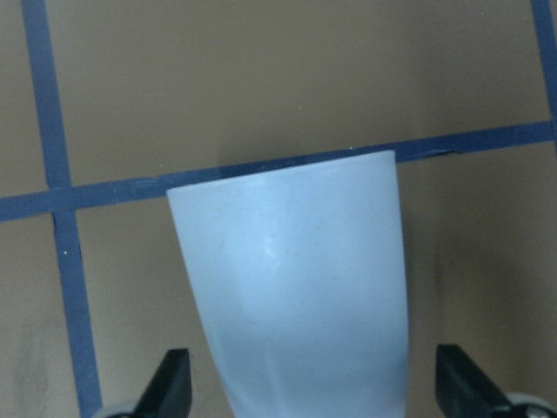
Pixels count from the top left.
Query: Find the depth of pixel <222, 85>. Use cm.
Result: 18.2 centimeters
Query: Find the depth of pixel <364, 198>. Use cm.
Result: 12.0 centimeters
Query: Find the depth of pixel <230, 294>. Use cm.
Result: 12.5 centimeters
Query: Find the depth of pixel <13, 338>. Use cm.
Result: 17.2 centimeters
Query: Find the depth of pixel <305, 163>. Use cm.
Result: 18.5 centimeters
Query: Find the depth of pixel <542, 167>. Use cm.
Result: 19.6 centimeters
